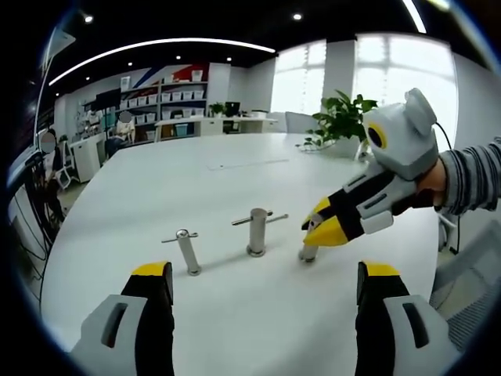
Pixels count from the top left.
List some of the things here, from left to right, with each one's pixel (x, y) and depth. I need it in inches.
1. white storage bin: [165, 96], 140.5 in
2. white storage bin: [166, 114], 150.2 in
3. white storage bin: [176, 95], 146.5 in
4. white storage bin: [196, 75], 149.1 in
5. white storage bin: [197, 95], 159.1 in
6. white desk: [203, 126], 99.5 in
7. green potted plant: [218, 109], 114.8 in
8. green potted plant: [340, 124], 28.4 in

